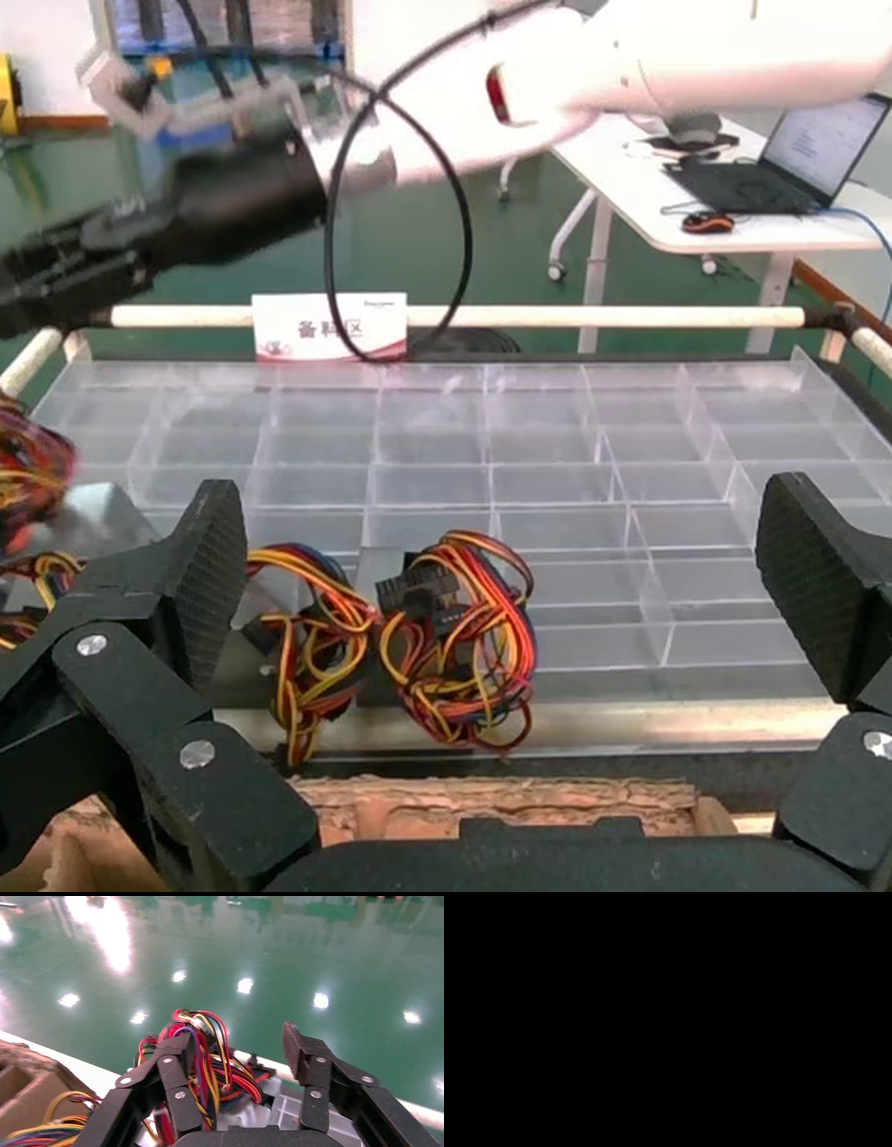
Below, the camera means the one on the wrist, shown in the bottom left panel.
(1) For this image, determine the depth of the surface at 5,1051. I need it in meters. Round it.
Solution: 0.33 meters.
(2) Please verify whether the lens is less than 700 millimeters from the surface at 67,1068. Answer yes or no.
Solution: Yes.
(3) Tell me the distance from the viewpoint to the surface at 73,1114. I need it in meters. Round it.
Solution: 0.33 meters.
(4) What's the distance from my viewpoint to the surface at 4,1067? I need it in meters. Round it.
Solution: 0.34 meters.
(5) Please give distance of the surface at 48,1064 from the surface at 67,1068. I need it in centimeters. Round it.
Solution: 2 centimeters.
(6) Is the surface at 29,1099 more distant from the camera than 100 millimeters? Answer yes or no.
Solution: Yes.
